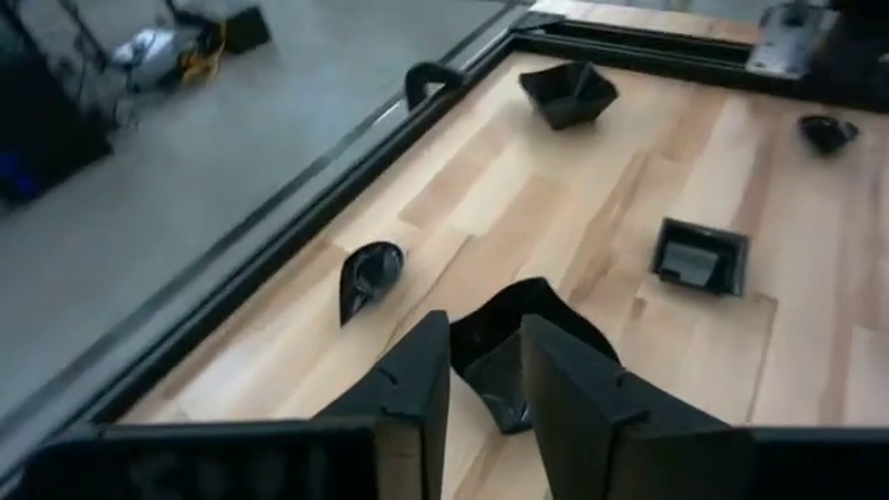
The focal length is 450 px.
How far should the end effector advance along its axis to be level with the teardrop plate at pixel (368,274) (inches)?
9.5in.

gripper to the teardrop plate: go left or go right?
Left.

